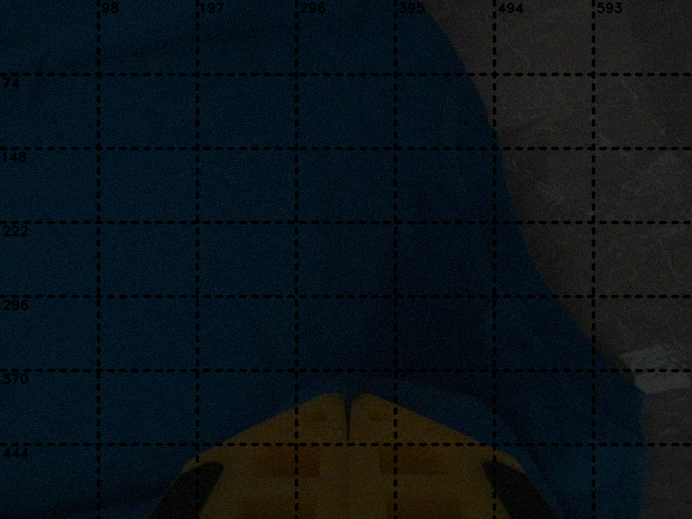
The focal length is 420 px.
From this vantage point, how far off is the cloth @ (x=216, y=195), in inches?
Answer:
8.8 inches.
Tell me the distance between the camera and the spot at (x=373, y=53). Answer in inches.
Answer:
Maybe 6.9 inches.
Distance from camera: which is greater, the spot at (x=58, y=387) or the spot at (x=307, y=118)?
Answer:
The spot at (x=58, y=387) is further.
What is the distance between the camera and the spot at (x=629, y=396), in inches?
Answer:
Depth: 6.8 inches.
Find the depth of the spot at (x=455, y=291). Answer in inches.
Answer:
Roughly 7.5 inches.
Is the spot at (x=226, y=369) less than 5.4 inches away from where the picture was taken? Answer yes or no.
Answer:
no
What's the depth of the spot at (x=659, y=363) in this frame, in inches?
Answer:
About 6.8 inches from the camera.
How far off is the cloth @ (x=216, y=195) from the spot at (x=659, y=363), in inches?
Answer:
Estimated: 8.6 inches.
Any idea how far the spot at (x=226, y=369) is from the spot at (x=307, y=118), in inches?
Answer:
roughly 5.9 inches
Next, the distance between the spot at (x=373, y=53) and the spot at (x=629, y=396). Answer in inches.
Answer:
roughly 7.0 inches
